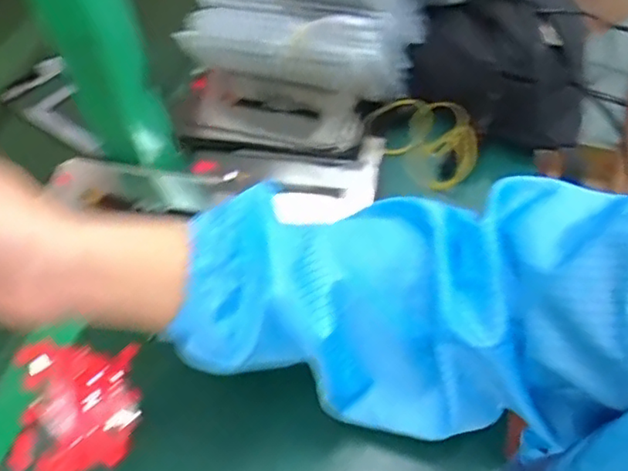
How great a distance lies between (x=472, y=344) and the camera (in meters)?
0.333

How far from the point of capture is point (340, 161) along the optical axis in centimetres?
53.6

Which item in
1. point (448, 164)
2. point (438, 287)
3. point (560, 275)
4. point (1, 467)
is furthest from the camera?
point (448, 164)

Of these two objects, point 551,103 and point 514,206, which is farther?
point 551,103

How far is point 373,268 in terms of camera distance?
367mm

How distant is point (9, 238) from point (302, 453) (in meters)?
0.225

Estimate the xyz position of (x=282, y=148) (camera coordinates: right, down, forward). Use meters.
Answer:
(-0.027, -0.075, 0.536)

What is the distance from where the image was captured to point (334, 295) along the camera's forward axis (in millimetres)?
343

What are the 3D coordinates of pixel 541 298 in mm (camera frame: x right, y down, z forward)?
(115, 32, 307)

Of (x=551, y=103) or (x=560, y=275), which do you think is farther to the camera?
(x=551, y=103)

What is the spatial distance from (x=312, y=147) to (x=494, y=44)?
176mm

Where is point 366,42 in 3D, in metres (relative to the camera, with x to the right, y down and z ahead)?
(0.042, -0.153, 0.491)

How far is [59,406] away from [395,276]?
241 mm

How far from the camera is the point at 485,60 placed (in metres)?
0.526

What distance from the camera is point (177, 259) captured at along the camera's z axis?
0.336 meters

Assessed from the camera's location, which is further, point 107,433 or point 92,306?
point 107,433

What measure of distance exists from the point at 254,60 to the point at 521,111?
0.772 feet

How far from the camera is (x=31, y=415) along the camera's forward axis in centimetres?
41.3

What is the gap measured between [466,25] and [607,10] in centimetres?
79.1

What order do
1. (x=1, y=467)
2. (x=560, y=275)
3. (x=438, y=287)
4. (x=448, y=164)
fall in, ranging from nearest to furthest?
(x=560, y=275), (x=438, y=287), (x=1, y=467), (x=448, y=164)

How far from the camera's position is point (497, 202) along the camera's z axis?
1.180 feet

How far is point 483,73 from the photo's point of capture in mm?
529

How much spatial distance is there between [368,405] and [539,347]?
0.383ft
